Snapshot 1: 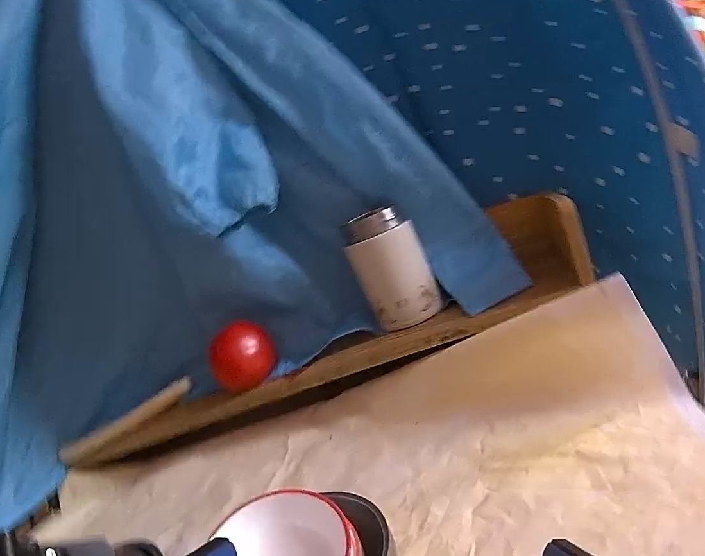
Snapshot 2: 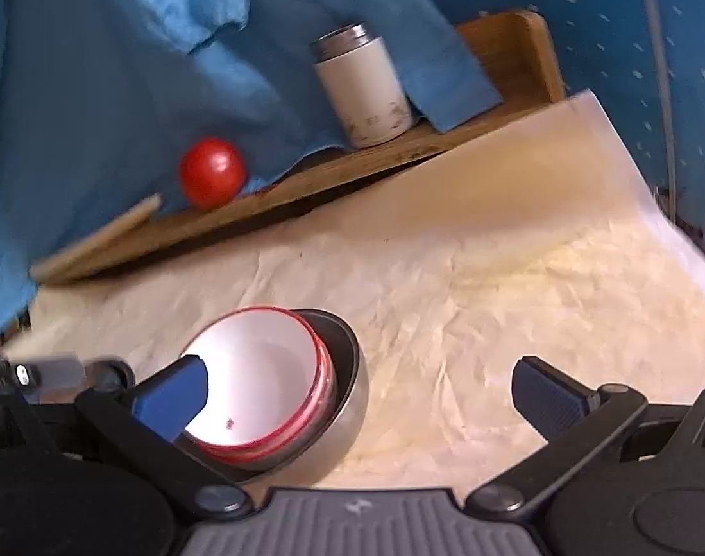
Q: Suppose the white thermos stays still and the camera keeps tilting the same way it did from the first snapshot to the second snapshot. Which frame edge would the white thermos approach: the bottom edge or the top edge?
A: The top edge.
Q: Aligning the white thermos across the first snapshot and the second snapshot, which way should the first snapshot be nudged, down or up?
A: Up.
